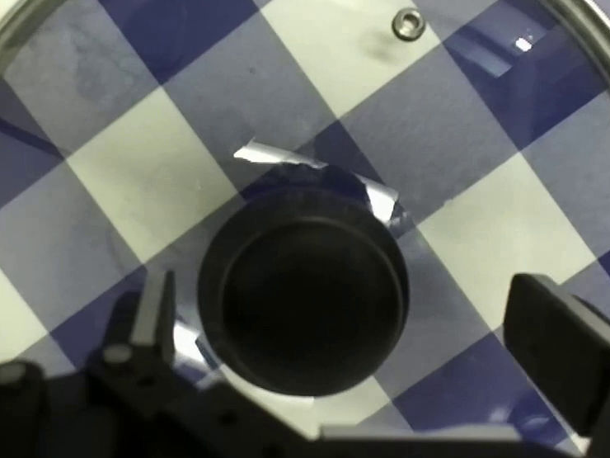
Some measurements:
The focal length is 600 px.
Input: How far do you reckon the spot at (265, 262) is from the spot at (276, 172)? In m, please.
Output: 0.06m
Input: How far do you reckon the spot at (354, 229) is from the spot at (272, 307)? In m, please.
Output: 0.03m
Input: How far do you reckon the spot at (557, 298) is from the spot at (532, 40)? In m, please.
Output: 0.09m
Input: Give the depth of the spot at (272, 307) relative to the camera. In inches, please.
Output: 6in
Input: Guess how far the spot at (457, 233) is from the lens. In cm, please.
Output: 21cm
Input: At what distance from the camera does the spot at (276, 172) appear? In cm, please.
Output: 20cm
